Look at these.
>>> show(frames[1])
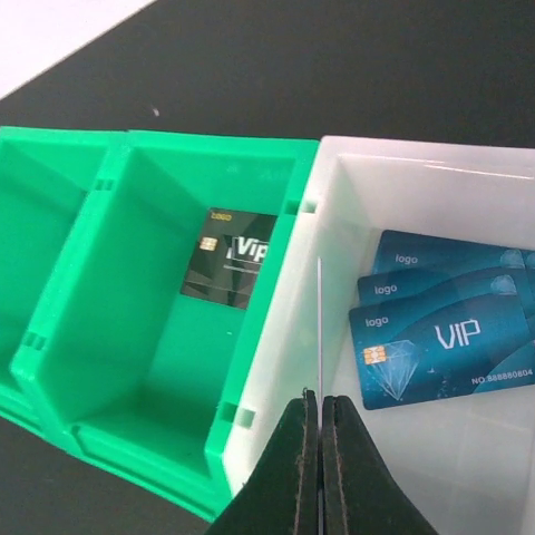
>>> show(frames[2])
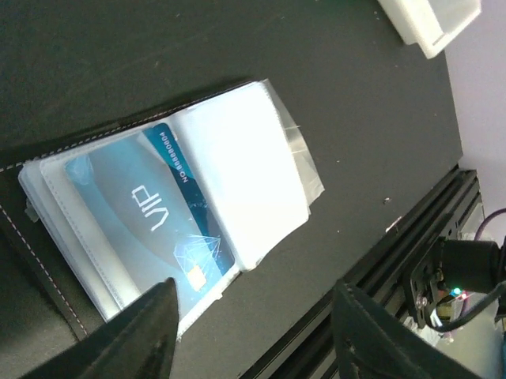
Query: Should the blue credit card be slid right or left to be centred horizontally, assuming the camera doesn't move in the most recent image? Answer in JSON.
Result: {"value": "right"}
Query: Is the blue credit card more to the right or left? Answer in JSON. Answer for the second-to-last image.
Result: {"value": "right"}
